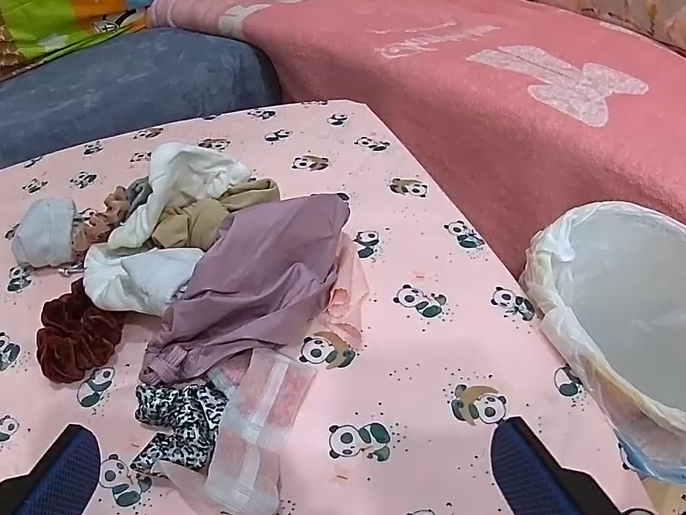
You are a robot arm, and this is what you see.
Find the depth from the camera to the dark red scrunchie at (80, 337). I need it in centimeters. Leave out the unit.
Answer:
29.3
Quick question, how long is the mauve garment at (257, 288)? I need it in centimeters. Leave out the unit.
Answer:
12.5
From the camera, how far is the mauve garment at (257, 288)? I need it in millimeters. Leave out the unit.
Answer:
264
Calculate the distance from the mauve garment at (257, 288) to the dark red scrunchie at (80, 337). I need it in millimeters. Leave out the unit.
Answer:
128
